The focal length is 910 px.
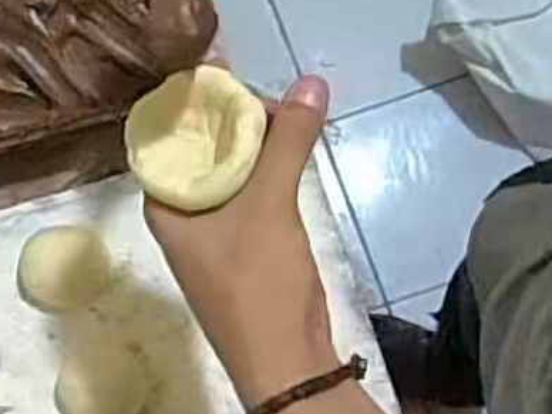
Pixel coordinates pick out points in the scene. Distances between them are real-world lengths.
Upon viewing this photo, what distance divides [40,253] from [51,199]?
3.9 cm

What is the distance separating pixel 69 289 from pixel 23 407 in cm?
8.3

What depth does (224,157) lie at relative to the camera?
38.6cm

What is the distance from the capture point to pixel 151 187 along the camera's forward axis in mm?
401

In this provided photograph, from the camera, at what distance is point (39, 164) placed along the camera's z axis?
0.639m

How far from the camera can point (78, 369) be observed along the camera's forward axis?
0.618 meters

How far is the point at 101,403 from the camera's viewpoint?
2.027 ft

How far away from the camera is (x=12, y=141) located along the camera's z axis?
2.107 ft

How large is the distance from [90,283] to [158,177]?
0.240 m

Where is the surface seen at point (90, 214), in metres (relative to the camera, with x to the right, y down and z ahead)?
(-0.128, 0.005, 0.622)

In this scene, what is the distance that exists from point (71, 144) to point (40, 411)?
185mm

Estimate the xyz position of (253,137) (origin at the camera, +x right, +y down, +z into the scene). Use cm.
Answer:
(-1.0, -2.9, 38.4)

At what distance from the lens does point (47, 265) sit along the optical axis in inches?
24.26

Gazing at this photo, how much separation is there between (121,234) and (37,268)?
62 millimetres

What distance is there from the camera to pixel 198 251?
387mm

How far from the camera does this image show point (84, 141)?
2.102ft

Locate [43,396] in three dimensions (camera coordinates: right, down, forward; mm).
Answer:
(-157, 127, 613)
